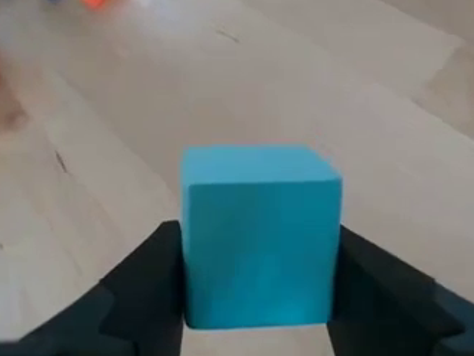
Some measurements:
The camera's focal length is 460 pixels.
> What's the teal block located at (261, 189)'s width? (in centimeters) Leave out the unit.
2.9
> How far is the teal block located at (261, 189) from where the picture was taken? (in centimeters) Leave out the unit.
8.4
